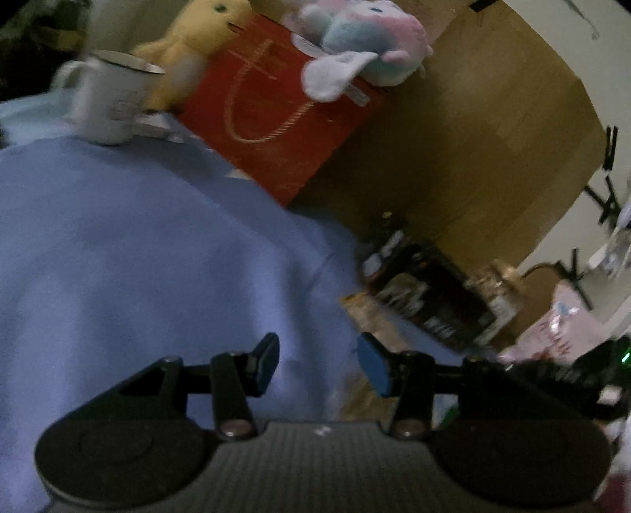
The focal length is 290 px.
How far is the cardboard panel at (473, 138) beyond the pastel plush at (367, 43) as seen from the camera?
Relative to the camera, the cardboard panel at (473, 138) is deeper than the pastel plush at (367, 43) by 148mm.

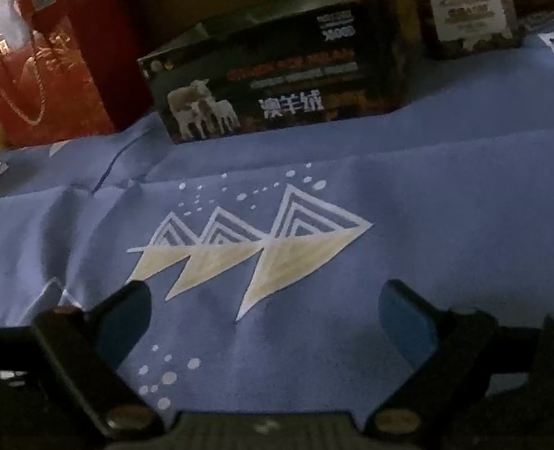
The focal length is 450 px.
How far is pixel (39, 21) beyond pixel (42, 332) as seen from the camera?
Relative to the camera, pixel (39, 21) is deeper than pixel (42, 332) by 318mm.

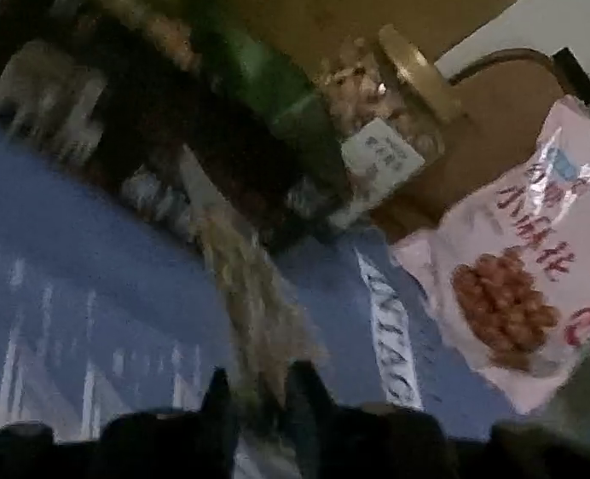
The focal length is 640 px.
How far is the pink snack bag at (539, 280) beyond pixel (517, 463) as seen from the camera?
Relative to the camera, the pink snack bag at (539, 280) is deeper than pixel (517, 463) by 447mm.

